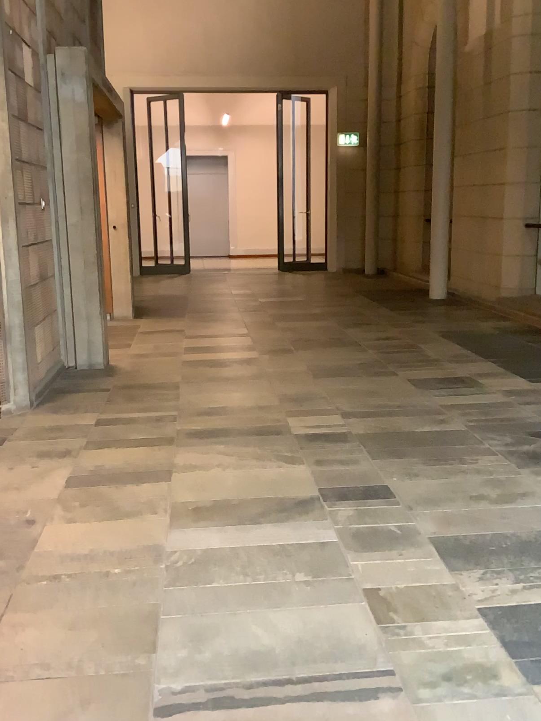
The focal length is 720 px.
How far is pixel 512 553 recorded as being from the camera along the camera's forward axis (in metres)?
2.42

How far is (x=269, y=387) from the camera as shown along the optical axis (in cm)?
453

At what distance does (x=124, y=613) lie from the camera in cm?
210

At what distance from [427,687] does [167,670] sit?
25.2 inches

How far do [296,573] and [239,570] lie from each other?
0.19m

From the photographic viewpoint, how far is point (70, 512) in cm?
278

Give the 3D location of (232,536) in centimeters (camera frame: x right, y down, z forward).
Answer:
(-14, 62, 257)

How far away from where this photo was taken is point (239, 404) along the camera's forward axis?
4199 millimetres

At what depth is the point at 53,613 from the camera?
209 cm

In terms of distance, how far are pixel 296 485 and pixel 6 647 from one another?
54.1 inches

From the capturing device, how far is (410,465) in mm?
3221

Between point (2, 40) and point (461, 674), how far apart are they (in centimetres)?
385

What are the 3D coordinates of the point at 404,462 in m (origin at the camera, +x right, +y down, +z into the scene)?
(0.60, 0.46, 3.27)

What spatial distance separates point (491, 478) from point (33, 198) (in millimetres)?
3162

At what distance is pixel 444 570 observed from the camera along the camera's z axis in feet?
7.62

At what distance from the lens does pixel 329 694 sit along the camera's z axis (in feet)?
5.74

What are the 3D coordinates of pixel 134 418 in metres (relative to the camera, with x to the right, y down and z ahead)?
(-0.75, 0.32, 3.99)
